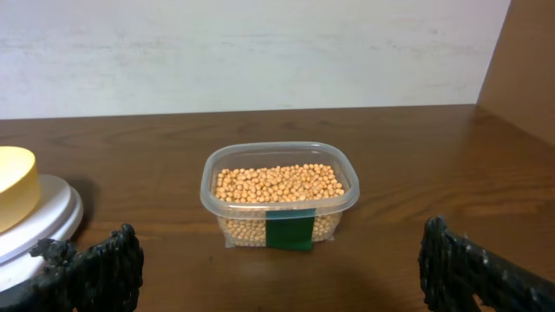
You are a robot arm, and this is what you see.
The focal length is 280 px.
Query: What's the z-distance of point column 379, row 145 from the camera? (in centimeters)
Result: 49.3 centimeters.
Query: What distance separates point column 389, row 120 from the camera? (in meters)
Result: 0.582 meters.
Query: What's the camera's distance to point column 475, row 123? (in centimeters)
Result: 56.7 centimeters.
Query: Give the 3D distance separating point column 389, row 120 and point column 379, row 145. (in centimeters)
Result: 11.8 centimeters.
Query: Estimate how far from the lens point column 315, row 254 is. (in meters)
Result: 0.294 meters.
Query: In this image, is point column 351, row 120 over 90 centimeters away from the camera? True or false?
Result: False.
